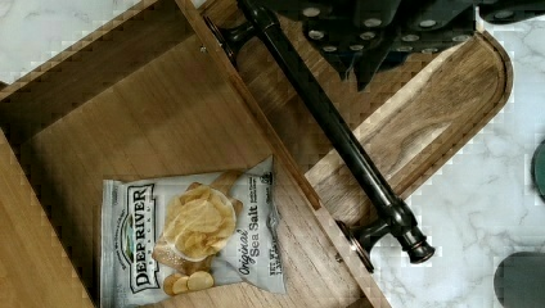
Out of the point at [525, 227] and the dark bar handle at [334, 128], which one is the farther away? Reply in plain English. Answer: The point at [525, 227], it's more distant.
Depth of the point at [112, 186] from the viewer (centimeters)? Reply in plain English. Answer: Estimated at 41.2 cm.
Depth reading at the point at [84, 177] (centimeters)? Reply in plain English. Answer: Roughly 42.9 cm from the viewpoint.
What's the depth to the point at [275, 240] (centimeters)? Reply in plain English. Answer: 37.5 cm from the camera.
